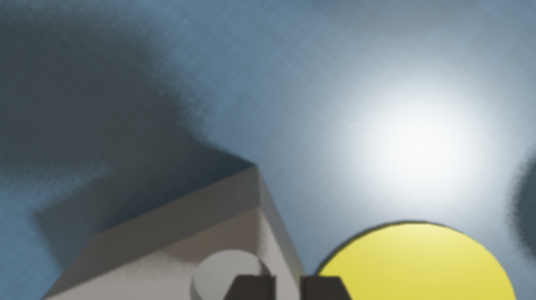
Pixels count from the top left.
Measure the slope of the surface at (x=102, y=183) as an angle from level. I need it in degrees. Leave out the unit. 0
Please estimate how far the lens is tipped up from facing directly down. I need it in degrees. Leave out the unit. 10
